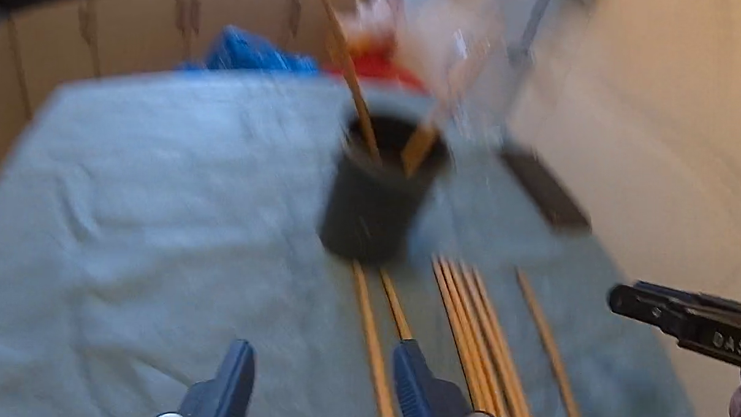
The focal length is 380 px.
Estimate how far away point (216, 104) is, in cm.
43.9
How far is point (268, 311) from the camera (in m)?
0.255
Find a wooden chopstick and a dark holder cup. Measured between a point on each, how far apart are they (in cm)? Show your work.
Wooden chopstick: pixel (377, 365), depth ≈ 24.0 cm
Dark holder cup: pixel (374, 202), depth ≈ 24.8 cm
Offset across the image ≈ 10.8 cm
Depth offset = 24.8 - 24.0 = 0.8 cm
Total distance = √(offset across the image² + depth offset²) = √(10.8² + 0.8²) = 10.8 cm
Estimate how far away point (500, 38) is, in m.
0.668
